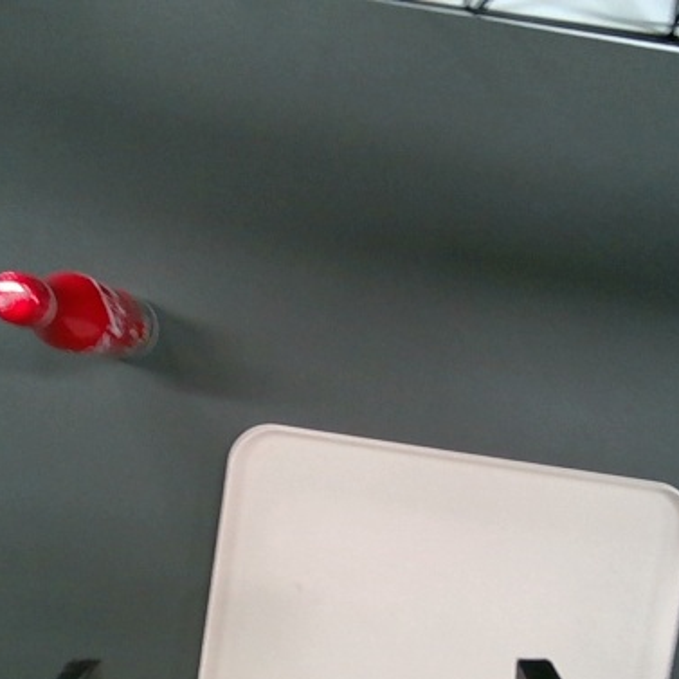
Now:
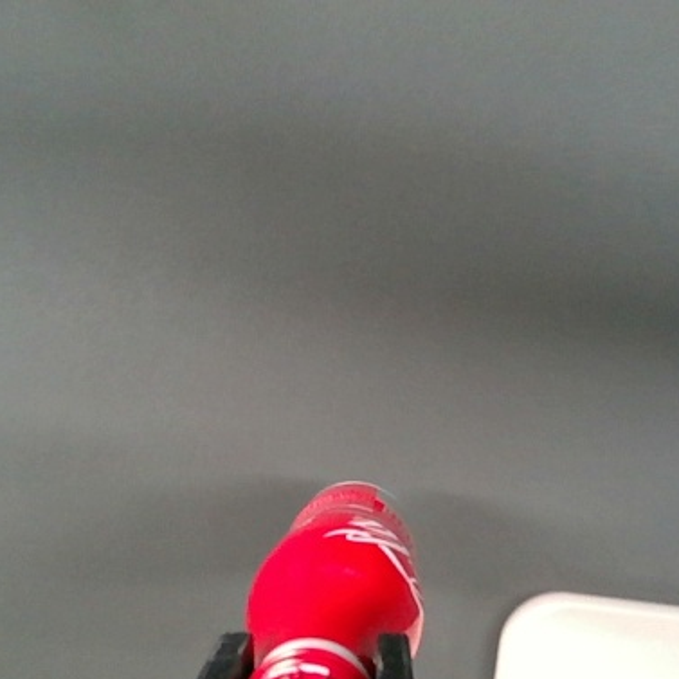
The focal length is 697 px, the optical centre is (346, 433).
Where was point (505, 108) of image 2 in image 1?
[218, 96]
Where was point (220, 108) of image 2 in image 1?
[34, 85]
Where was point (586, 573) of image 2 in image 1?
[266, 400]
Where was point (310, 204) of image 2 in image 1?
[91, 150]
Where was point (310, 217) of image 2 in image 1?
[91, 158]
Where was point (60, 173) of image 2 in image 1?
out of view
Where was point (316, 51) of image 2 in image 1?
[98, 52]
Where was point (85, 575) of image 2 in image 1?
out of view
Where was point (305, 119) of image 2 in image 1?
[90, 95]
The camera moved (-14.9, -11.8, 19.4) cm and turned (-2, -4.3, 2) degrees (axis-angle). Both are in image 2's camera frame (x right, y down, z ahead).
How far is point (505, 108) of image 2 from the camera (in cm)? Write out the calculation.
In image 1: (218, 96)
Lens distortion: small
Corrected for the turn = (218, 96) rotated by (2, 4.3, -2) degrees = (258, 73)
Disparity in x = 258 - 505 = -247 px
Pixels from centre = 258 - 346 = -88 px
Depth = (focal length × move right - pixels from centre × move ahead) / disparity = (697 × (-14.9) - (-88) × 19.4) / (-247) = (-10385.3 - (-1707.2)) / (-247) = -8678.1 / (-247) = 35.1 cm
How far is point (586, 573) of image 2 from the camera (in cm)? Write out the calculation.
In image 1: (266, 400)
Lens distortion: small
Corrected for the turn = (266, 400) rotated by (2, 4.3, -2) degrees = (317, 378)
Disparity in x = 317 - 586 = -269 px
Pixels from centre = 317 - 346 = -29 px
Depth = (focal length × move right - pixels from centre × move ahead) / disparity = (697 × (-14.9) - (-29) × 19.4) / (-269) = (-10385.3 - (-562.6)) / (-269) = -9822.7 / (-269) = 36.5 cm
